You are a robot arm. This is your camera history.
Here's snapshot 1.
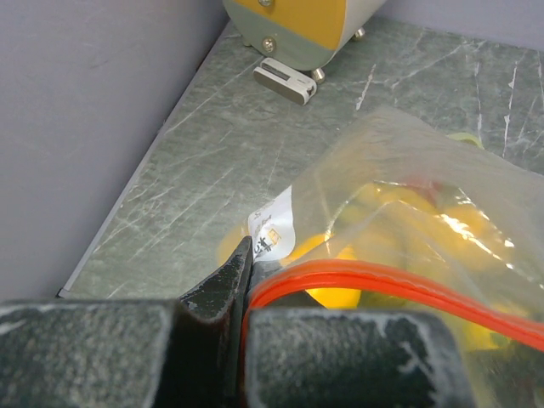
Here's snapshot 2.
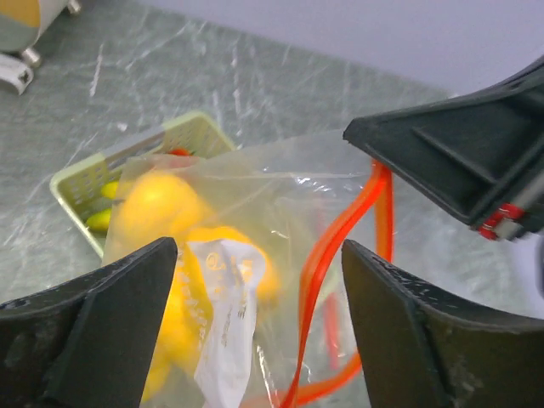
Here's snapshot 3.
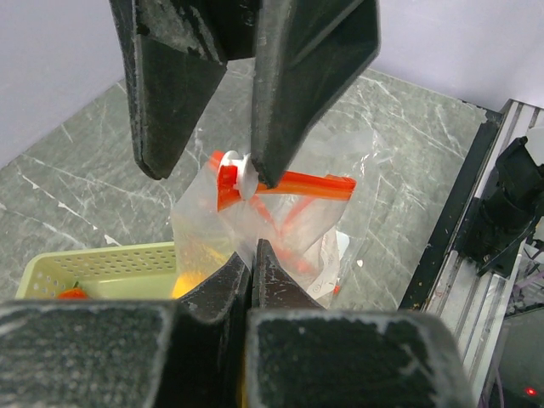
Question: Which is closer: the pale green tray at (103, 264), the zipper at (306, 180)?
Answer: The zipper

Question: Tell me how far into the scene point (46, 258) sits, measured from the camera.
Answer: 42 cm

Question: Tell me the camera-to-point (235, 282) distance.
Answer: 10 cm

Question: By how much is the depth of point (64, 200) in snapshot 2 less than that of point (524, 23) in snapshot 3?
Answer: 21 cm

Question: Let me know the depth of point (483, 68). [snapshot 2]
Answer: 81 cm

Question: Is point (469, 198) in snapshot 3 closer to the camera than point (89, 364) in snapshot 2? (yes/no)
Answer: No

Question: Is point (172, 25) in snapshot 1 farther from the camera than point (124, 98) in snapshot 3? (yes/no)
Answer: No

